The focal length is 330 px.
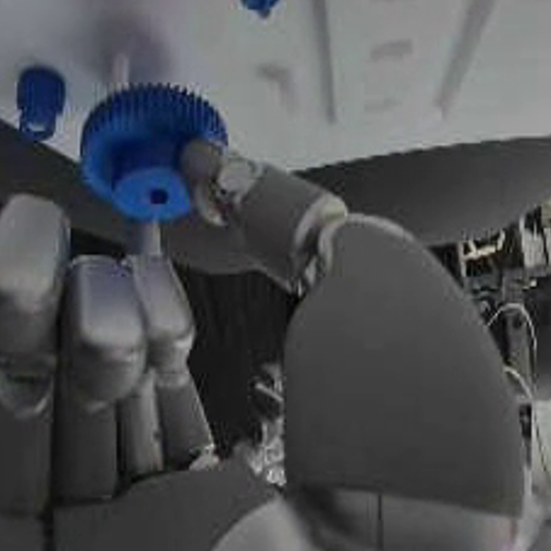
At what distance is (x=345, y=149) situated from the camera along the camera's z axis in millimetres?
220

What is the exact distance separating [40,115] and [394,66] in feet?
0.513

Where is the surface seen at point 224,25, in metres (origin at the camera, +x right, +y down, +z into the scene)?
(-0.017, -0.078, 0.111)

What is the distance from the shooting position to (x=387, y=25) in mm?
109

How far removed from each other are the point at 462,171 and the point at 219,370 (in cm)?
146.5

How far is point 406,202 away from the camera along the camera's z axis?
14.11 inches

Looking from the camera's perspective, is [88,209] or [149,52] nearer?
[149,52]

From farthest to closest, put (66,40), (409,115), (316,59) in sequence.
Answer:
(409,115) > (316,59) > (66,40)

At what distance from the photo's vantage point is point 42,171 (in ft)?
0.623

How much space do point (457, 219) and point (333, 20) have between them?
0.424m

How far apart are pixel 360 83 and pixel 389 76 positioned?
0.014 m

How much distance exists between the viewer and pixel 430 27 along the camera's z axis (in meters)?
0.111

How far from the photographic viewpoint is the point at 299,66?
0.139 meters

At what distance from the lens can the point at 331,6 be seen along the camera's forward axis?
10.0 cm

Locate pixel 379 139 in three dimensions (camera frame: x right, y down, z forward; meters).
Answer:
(0.071, -0.072, 0.208)

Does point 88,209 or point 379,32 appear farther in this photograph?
point 88,209

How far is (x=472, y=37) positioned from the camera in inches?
4.53
